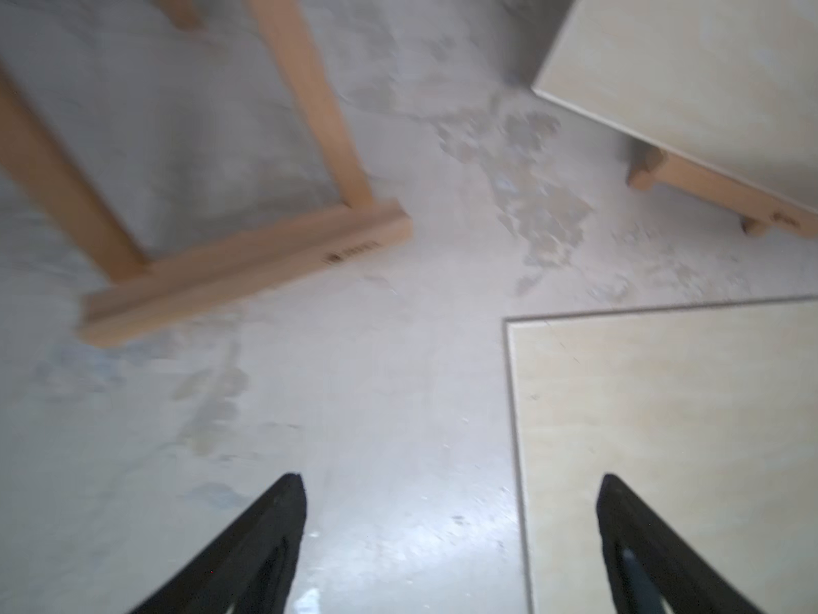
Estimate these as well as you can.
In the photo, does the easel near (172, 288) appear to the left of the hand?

yes

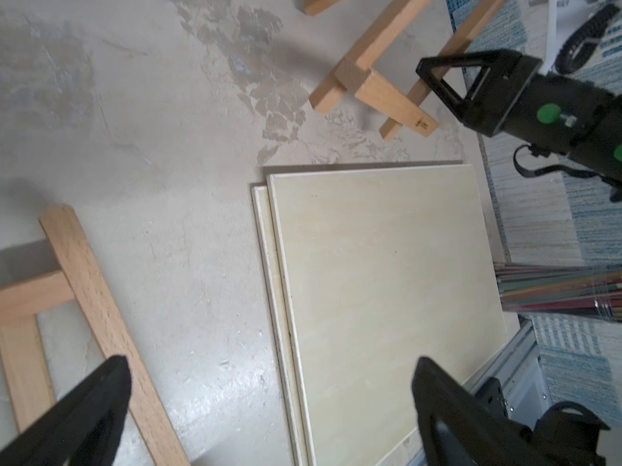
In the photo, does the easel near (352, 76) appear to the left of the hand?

no

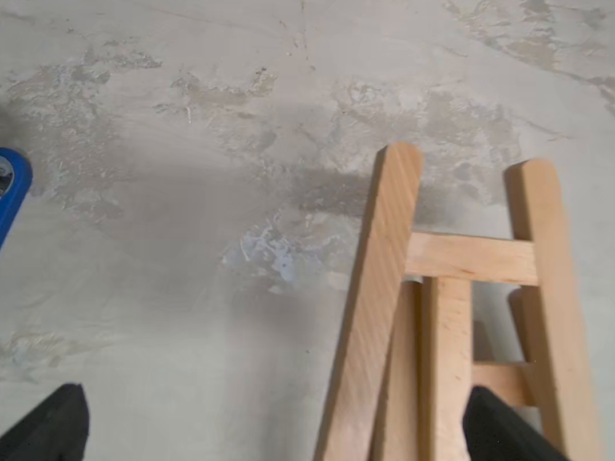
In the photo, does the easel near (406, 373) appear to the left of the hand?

no

